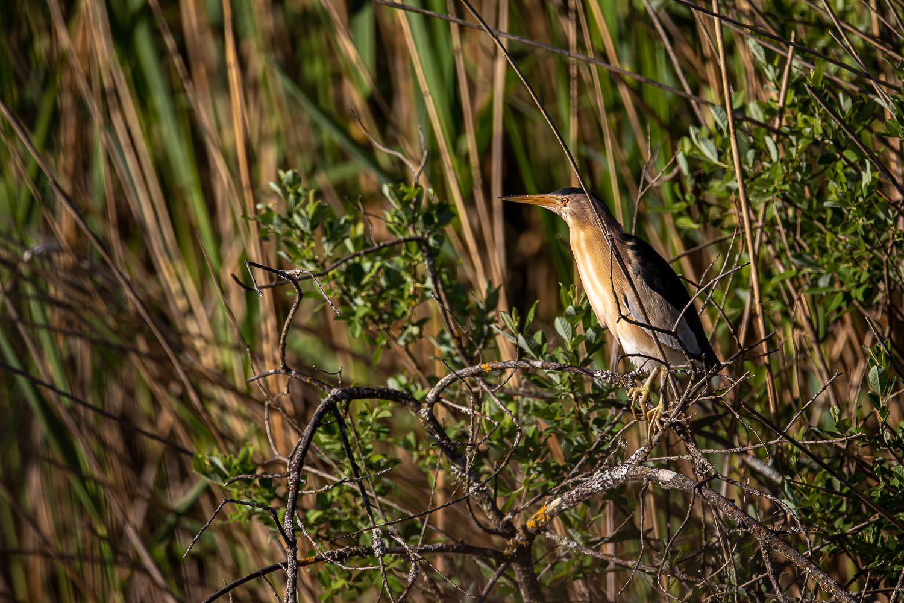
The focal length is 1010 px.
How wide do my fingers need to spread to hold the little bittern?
Around 87 mm.
